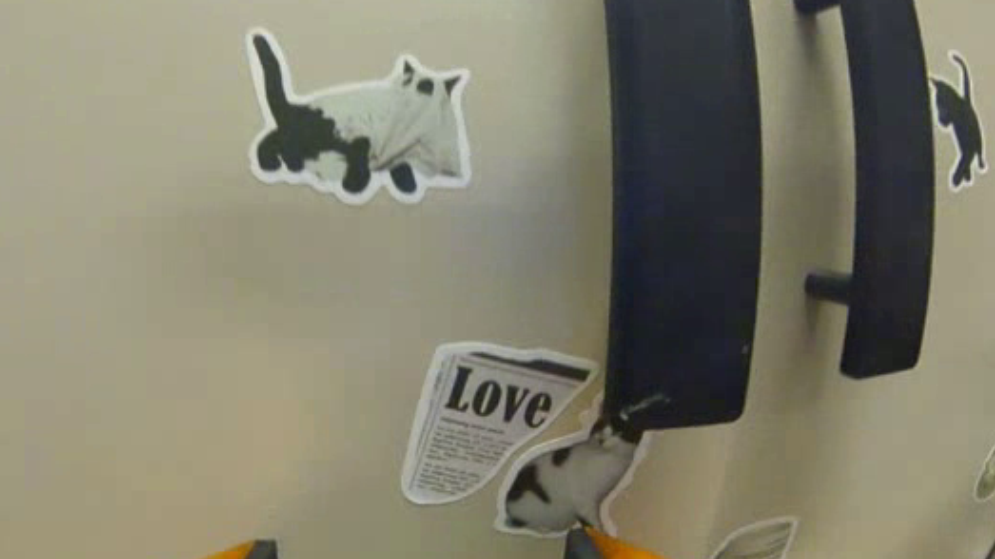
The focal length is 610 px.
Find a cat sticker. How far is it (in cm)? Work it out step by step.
Position in the image: (360, 124)
Endpoints: (259, 109), (469, 145)
Apparent size = √((469 − 259)² + (145 − 109)²) = 213 px
Real size ≈ 5.3 cm
Distance = focal length × real size ÷ apparent size = 610 × 5.3 ÷ 213 = 15.2 cm
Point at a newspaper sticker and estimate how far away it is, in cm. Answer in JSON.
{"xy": [480, 419], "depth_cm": 15.5}
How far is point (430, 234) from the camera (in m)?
0.149
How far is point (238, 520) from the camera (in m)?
0.157
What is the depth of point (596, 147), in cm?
14.8
